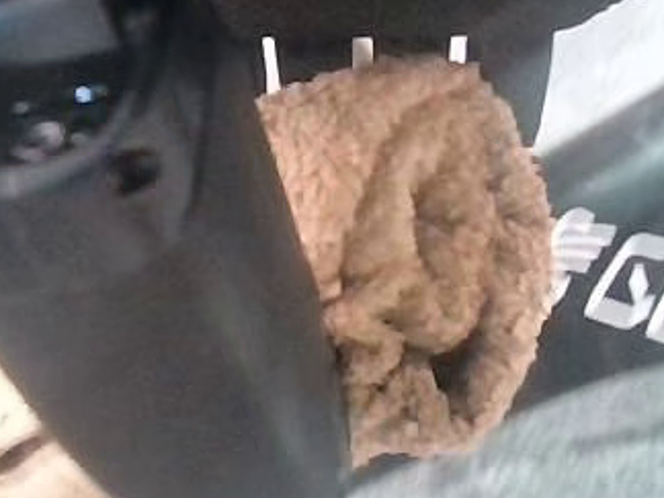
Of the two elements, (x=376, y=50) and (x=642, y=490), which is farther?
(x=642, y=490)

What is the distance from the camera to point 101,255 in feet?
0.18

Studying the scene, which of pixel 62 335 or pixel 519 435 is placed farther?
pixel 519 435

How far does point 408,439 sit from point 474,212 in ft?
0.11

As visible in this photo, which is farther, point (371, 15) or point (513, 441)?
point (513, 441)

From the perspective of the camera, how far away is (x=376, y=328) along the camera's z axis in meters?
0.08

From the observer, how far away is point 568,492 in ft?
0.37

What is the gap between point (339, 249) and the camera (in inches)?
3.11

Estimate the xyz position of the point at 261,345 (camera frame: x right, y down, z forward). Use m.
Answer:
(-0.008, 0.010, 0.067)

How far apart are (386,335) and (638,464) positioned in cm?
5.9

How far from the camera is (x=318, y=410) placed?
0.08 metres

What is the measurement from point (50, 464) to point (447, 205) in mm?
71

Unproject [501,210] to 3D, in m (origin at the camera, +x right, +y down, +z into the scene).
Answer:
(0.024, -0.006, 0.086)

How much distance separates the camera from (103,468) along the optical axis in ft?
0.23

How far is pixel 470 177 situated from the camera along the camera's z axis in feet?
0.27

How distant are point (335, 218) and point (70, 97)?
0.116 feet

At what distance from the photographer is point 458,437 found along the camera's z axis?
8.8cm
